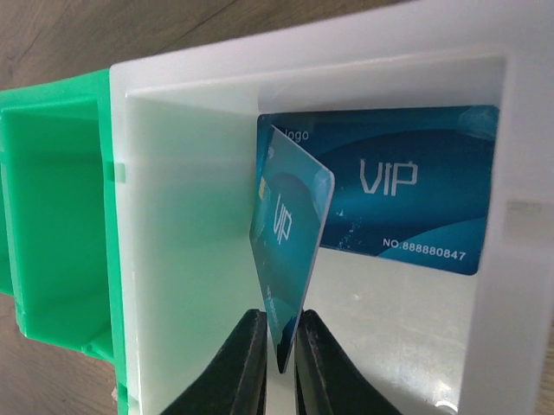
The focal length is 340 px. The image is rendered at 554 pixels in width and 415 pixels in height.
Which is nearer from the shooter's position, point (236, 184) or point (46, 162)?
point (236, 184)

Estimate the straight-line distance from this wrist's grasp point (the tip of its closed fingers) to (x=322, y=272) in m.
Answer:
0.070

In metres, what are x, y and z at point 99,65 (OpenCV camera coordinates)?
(-0.140, -0.113, 0.265)

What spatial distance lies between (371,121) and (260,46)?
0.063 metres

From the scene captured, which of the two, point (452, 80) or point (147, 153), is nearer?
point (452, 80)

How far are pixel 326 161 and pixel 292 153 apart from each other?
0.028 meters

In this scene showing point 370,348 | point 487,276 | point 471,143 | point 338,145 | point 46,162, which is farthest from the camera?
point 46,162

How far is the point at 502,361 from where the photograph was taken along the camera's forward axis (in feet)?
0.185

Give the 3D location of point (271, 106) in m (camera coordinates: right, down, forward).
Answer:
(-0.002, -0.039, 0.131)

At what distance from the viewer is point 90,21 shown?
0.265m

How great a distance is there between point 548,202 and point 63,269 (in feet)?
0.789

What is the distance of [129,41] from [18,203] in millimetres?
132

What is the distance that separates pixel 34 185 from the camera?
0.630 feet

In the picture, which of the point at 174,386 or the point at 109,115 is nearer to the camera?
the point at 109,115

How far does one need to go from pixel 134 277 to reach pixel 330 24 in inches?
3.97

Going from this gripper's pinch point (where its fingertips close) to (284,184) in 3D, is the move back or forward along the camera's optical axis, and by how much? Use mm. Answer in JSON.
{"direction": "forward", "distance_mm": 21}

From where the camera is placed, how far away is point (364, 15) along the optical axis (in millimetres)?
61

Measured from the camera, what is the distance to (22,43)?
351 millimetres

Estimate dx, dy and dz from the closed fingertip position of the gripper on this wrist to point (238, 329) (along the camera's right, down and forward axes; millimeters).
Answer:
(-10, -6, -18)

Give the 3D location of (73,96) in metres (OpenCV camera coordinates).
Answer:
(-0.080, -0.044, 0.132)

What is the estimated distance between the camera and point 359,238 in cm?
13.4

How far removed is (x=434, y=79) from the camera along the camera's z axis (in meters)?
0.072

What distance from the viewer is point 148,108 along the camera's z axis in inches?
4.41

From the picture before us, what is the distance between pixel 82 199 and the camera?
0.702 ft

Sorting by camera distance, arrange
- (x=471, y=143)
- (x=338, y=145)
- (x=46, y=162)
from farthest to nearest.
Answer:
(x=46, y=162) > (x=338, y=145) > (x=471, y=143)

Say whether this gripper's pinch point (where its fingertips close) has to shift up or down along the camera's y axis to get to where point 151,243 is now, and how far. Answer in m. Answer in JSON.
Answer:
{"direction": "up", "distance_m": 0.022}

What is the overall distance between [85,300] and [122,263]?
0.435 ft
